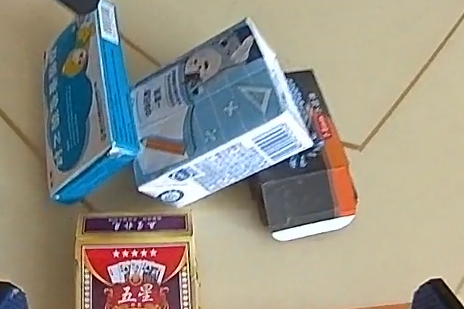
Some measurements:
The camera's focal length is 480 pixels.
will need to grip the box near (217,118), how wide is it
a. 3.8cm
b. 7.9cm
b
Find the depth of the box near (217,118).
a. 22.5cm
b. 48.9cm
a
